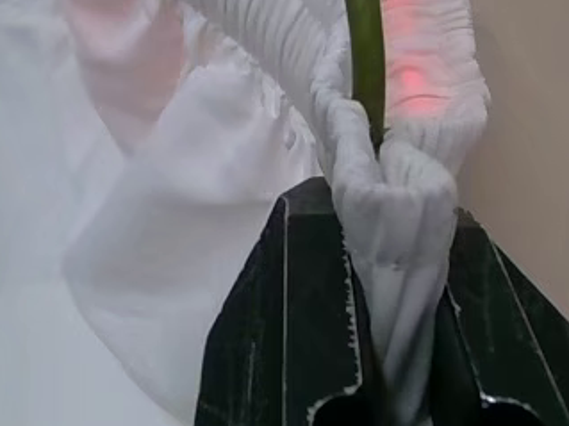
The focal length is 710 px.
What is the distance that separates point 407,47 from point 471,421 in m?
0.05

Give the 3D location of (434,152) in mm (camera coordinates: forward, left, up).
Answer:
(78, -17, 7)

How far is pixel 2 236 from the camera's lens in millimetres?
230

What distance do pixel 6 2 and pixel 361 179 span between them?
217 mm

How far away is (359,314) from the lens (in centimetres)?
6.3

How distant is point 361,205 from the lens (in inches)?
2.65

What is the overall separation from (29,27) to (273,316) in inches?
7.98

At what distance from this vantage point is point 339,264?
67 millimetres

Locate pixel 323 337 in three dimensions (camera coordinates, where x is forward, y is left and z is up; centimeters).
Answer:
(6.2, -0.3, -1.1)

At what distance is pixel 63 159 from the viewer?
21.6cm

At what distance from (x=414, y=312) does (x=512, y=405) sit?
0.01 meters

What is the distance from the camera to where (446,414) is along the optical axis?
6.5 cm

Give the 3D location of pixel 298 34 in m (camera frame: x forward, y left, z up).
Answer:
(0.092, -0.002, 0.024)

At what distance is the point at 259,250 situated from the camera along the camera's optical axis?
72 mm

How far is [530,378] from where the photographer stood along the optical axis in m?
0.06

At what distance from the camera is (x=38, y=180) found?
22.4 cm

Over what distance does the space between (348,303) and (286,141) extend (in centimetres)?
5.4

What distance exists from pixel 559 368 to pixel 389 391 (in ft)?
0.05
